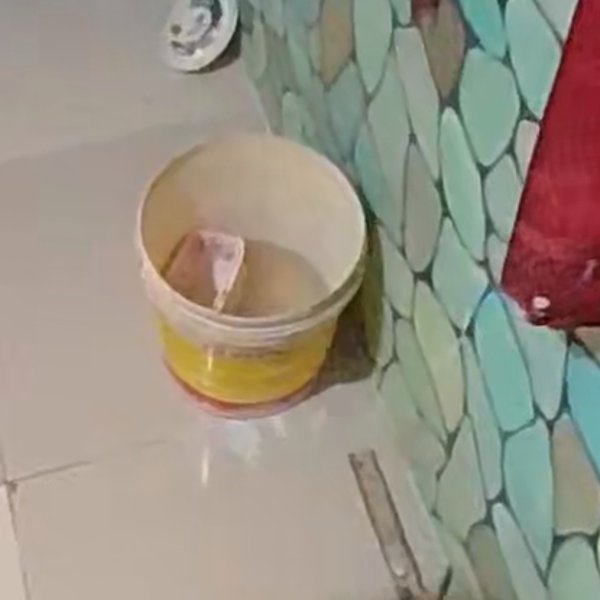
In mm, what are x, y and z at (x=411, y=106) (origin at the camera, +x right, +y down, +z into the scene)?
(127, -221, 1187)

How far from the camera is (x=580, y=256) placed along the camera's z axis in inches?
30.55

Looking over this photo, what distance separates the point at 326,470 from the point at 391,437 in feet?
0.365

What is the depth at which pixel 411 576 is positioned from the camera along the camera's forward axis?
148.6cm

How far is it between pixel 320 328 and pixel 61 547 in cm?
53.7

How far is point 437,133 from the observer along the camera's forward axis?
116.0cm

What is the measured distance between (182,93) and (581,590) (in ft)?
3.954

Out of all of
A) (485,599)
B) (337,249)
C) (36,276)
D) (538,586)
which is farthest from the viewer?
(36,276)

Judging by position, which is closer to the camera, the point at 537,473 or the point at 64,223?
the point at 537,473

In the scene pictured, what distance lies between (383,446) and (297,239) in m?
0.329

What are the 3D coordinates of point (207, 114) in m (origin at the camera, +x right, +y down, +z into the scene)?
(-0.168, -0.336, 1.868)

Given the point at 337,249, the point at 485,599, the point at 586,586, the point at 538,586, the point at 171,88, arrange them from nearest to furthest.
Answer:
the point at 586,586 → the point at 538,586 → the point at 485,599 → the point at 337,249 → the point at 171,88

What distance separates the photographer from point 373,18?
1.275m

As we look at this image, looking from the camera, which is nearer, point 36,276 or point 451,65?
point 451,65

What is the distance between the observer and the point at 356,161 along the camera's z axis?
1426 mm

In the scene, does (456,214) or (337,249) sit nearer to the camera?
(456,214)

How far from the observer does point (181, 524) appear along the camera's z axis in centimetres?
155.6

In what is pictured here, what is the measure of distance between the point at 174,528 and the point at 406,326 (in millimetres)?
464

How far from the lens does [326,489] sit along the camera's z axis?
1550mm

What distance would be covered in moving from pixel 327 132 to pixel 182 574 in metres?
0.678

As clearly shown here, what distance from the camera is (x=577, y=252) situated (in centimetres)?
77.6

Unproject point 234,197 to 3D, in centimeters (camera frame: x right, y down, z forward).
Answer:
(-9.6, -15.2, 152.6)

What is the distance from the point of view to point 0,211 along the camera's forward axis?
171.9 centimetres
